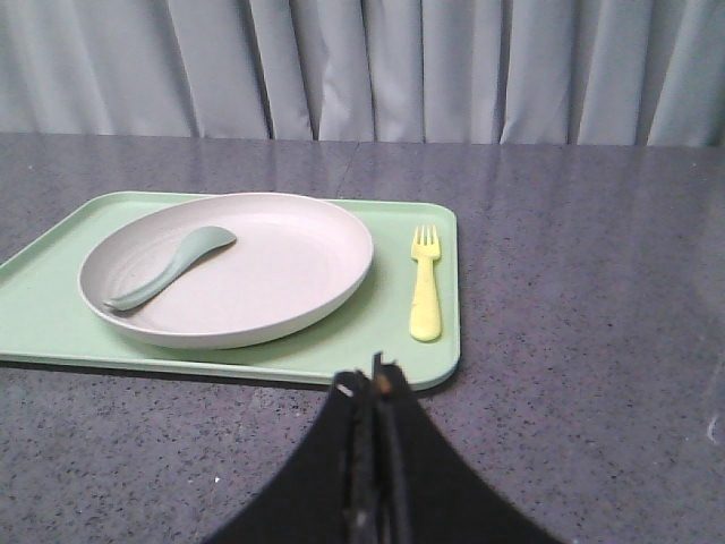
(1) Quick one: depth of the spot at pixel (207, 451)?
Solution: roughly 310 mm
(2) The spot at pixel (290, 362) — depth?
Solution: roughly 372 mm
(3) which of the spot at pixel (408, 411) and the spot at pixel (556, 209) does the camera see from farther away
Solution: the spot at pixel (556, 209)
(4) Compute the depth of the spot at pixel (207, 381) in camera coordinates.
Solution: roughly 360 mm
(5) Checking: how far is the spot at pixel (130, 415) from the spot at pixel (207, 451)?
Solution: roughly 60 mm
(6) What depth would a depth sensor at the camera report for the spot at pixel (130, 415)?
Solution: roughly 336 mm
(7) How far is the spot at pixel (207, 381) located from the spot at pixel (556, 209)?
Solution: roughly 389 mm
